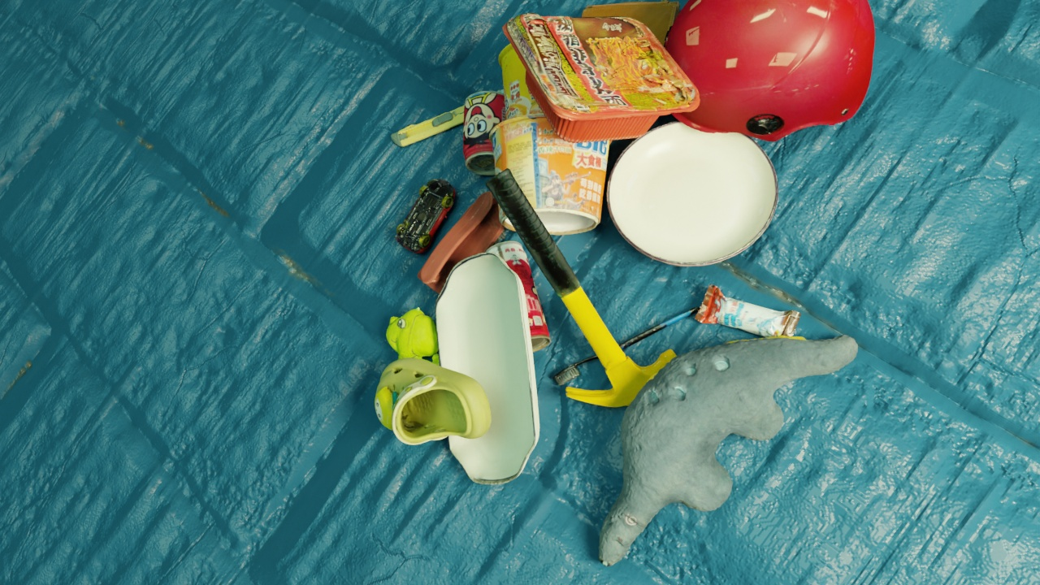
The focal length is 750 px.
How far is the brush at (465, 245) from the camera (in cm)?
95.2
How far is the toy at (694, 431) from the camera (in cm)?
78.8
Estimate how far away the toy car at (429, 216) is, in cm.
100.7
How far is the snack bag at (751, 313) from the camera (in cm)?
82.7
